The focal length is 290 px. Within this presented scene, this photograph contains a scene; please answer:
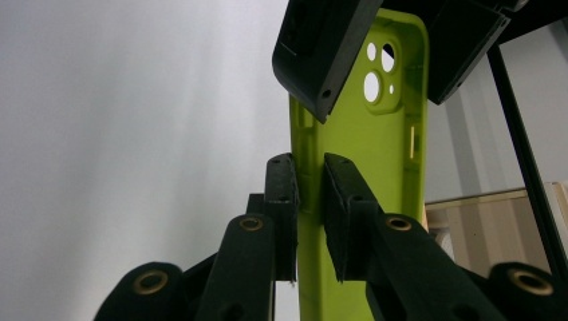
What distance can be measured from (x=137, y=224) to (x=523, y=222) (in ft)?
4.686

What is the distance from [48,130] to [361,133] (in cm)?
16.3

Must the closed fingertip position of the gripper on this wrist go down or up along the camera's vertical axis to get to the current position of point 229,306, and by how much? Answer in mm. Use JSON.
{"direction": "down", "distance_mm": 17}

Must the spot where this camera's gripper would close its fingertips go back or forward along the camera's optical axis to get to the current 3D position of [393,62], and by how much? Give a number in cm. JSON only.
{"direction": "forward", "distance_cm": 2.7}

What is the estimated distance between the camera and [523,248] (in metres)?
1.118

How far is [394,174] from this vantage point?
145 mm

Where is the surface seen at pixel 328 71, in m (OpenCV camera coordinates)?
(0.012, -0.023, 0.074)

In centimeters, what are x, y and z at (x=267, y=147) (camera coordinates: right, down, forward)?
(-1.5, -1.1, 26.6)

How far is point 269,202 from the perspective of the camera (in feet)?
0.237

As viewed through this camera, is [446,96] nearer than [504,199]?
Yes

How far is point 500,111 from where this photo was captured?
50.14 inches

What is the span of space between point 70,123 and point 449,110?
160.3 centimetres

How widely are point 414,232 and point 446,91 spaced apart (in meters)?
0.096

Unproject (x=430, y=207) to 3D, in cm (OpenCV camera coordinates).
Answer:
(71.7, 23.3, 141.0)

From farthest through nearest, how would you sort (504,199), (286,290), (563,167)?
(504,199) → (563,167) → (286,290)

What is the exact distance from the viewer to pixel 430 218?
153.6 centimetres

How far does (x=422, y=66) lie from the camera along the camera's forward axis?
0.440 feet

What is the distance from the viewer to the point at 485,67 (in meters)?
1.353

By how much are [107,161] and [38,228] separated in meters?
0.047

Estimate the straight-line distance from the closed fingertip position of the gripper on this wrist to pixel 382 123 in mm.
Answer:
49

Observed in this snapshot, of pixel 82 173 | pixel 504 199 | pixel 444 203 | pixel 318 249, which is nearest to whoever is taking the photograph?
pixel 318 249

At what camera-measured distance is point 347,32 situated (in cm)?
6.8

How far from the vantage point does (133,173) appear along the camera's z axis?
0.180m

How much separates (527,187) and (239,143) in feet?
3.492

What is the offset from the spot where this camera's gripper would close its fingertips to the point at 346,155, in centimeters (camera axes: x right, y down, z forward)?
(1.8, -0.8, 1.3)

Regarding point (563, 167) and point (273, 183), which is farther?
point (563, 167)

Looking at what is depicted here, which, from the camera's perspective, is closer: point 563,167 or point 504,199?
point 563,167
